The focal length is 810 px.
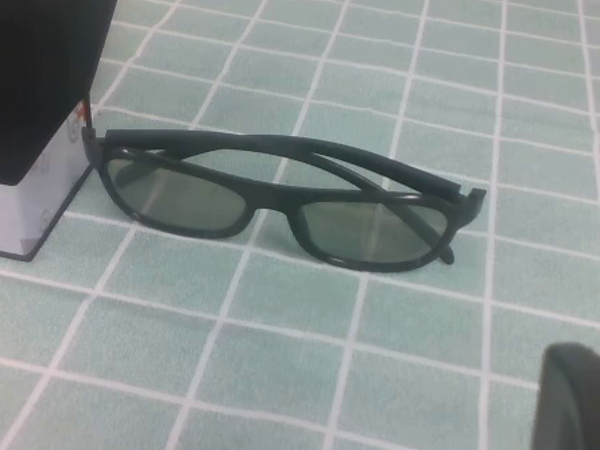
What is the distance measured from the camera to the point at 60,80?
1.083 ft

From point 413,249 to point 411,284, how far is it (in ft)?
0.07

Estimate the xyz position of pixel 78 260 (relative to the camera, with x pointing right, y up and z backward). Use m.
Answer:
(-0.085, -0.014, -0.310)

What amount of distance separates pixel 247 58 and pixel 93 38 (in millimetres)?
122

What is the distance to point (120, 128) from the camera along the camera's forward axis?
350 mm

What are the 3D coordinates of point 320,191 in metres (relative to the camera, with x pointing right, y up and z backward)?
(0.008, 0.013, -0.323)

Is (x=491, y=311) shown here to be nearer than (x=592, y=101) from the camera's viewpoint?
Yes

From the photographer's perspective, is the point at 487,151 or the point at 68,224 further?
the point at 487,151

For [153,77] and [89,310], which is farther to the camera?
[153,77]

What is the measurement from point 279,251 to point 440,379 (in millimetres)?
84

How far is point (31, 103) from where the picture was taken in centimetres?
32.4

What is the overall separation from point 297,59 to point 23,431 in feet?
0.87

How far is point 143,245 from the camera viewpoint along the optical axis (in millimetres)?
321

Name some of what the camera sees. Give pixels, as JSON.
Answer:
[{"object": "glasses", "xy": [285, 197]}]

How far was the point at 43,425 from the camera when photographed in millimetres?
252

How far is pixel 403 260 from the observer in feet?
1.08

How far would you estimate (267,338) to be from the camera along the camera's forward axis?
288 mm

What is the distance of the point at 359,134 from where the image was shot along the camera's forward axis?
39.8 cm
